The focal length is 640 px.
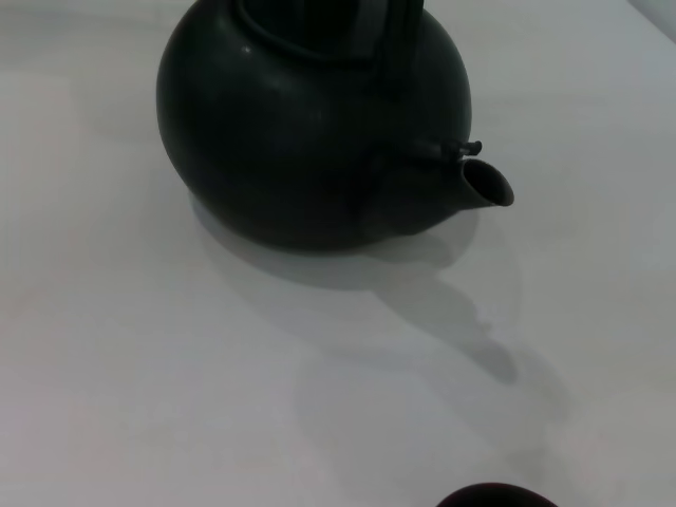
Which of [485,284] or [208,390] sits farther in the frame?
[485,284]

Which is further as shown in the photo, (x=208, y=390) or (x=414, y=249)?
(x=414, y=249)

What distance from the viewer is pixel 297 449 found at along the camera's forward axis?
0.709 ft

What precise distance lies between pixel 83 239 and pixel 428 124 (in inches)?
5.76

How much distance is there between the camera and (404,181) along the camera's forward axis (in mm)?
211

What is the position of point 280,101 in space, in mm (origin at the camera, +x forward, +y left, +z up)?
(217, 22, 52)

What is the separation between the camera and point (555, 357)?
25.9 centimetres

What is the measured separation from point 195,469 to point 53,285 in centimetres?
9.4

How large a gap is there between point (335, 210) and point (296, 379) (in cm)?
6.3

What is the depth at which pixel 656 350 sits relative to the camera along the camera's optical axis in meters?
0.270

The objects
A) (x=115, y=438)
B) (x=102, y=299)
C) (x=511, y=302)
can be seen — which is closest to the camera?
(x=115, y=438)

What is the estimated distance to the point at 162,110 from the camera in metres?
0.246

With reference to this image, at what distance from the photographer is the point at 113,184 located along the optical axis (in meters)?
0.287

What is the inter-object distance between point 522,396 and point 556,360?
2.5cm

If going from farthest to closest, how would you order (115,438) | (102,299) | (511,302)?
(511,302), (102,299), (115,438)

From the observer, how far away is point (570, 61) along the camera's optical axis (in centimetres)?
43.0

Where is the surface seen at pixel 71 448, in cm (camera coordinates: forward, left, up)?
(20.5, 8.7, -6.1)

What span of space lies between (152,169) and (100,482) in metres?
0.148

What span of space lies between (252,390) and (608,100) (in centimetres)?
30.0

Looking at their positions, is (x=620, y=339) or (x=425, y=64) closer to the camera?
(x=425, y=64)

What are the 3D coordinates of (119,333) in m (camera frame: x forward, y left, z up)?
(0.236, 0.083, -0.029)

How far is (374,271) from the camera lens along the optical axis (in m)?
0.276

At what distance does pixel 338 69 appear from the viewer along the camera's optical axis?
0.712 ft
